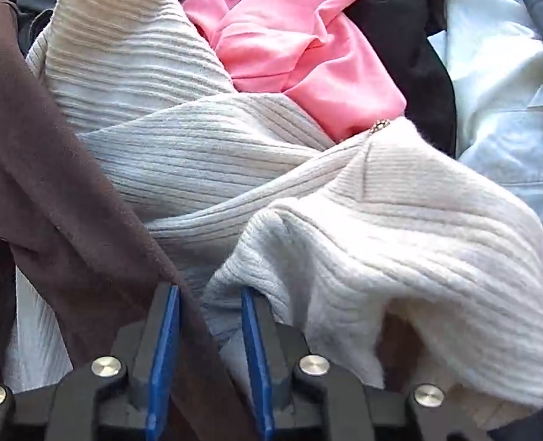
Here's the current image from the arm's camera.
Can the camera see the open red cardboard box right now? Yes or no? No.
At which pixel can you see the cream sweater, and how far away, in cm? (x=383, y=265), 9.4 cm
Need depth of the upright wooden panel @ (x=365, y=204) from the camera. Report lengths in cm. I'd need a view that shows the upright wooden panel, and this one doesn't.
